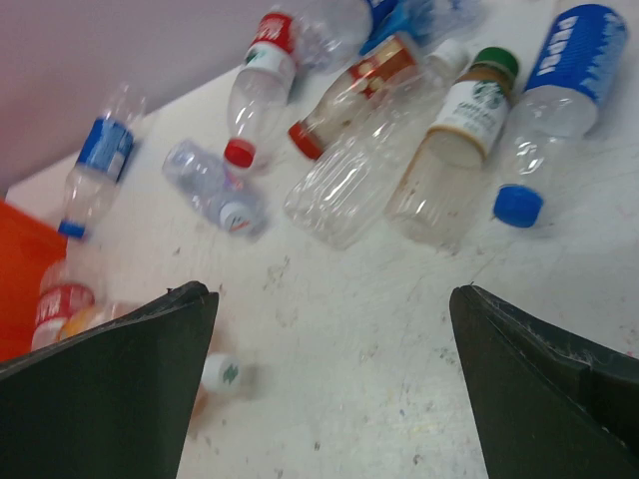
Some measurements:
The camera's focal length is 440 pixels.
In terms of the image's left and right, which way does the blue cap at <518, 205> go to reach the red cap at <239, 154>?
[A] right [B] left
B
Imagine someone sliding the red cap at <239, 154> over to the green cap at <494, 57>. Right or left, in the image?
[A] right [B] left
A
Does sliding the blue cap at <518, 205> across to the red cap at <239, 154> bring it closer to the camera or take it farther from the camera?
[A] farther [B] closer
A
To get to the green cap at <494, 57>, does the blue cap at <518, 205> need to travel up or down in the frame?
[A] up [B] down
A
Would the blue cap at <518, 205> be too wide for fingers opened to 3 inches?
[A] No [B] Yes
A
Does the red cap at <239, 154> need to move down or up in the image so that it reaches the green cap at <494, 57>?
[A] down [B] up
B
